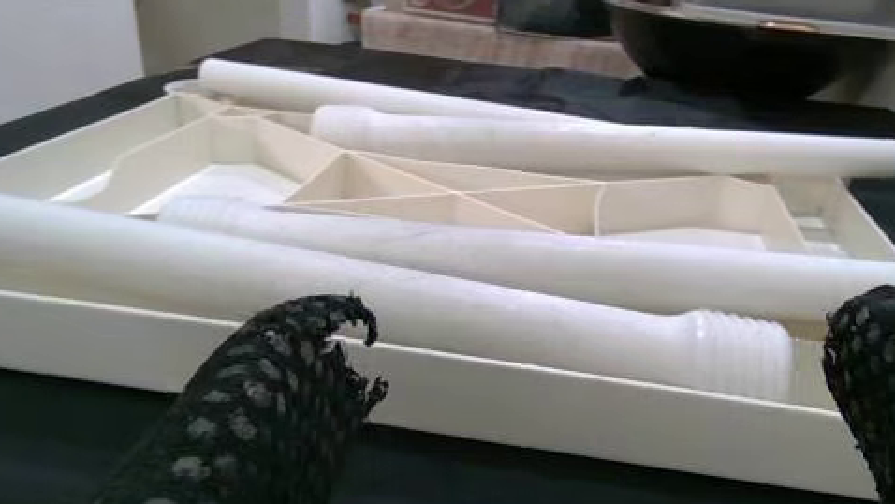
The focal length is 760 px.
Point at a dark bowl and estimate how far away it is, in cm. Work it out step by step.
Position in the image: (645, 29)
Edges: (611, 23), (839, 75)
Apparent span = √((839 - 611)² + (75 - 23)²) = 234 px
Actual span ≈ 29.8 cm
Depth = focal length × actual span / apparent span = 760 × 29.8 / 234 = 96.8 cm
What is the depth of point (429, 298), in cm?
25.7
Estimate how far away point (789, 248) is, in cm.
46.4
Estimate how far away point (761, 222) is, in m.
0.498
